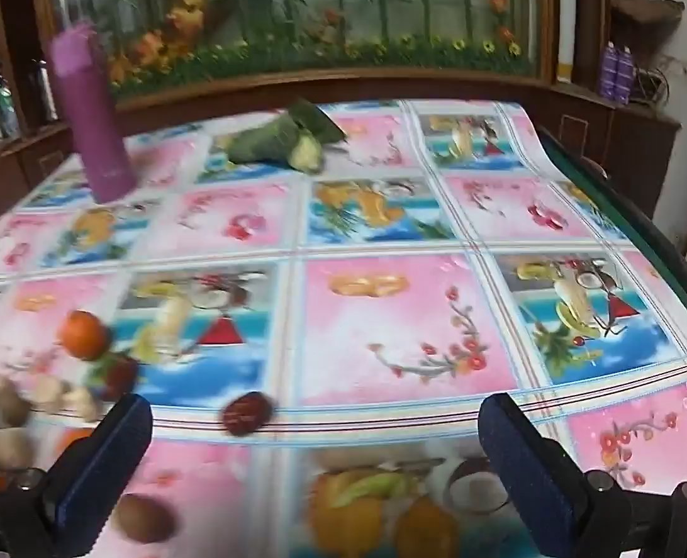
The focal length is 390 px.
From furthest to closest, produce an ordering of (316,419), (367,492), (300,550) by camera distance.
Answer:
(316,419) > (367,492) > (300,550)

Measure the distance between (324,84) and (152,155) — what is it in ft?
2.636

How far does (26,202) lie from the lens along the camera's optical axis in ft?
1.408

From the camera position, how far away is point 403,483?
0.159m

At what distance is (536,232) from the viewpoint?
1.056ft

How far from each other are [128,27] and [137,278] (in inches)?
51.14

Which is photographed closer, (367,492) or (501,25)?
(367,492)

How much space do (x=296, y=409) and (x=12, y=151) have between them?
5.150 ft

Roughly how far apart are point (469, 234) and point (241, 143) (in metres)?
0.290

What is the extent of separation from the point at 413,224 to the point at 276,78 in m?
1.022

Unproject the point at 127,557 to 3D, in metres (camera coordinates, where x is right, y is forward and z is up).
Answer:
(-0.096, 0.122, -0.127)

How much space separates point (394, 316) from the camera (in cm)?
24.5

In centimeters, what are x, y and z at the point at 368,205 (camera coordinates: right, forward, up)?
(2.4, 36.4, 7.0)

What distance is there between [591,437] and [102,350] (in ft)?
1.005

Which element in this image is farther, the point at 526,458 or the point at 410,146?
the point at 410,146

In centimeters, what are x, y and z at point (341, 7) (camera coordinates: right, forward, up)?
(1.1, 106.5, 90.4)

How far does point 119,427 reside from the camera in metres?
0.079

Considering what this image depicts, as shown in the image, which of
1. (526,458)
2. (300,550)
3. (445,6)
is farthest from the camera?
(445,6)

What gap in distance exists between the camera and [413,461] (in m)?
0.168

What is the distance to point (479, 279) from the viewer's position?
27.2 cm

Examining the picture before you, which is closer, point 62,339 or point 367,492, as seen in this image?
point 367,492

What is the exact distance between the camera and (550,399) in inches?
7.43

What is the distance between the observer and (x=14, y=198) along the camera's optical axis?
3.718ft
